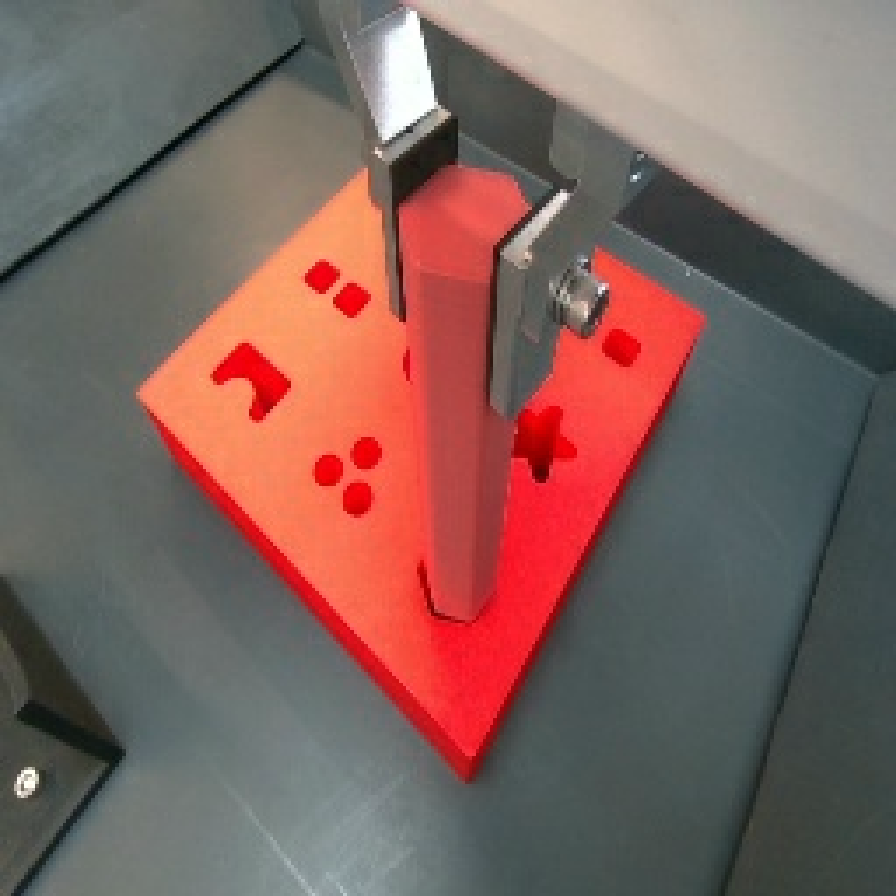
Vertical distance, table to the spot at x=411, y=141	20.3 centimeters
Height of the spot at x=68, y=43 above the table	6.2 centimeters
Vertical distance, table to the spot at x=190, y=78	2.1 centimeters
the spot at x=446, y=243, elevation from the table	19.6 centimeters
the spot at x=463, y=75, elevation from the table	4.2 centimeters
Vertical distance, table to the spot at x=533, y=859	0.0 centimeters
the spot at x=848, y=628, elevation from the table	2.4 centimeters
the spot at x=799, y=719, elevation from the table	1.6 centimeters
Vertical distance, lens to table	28.0 centimeters
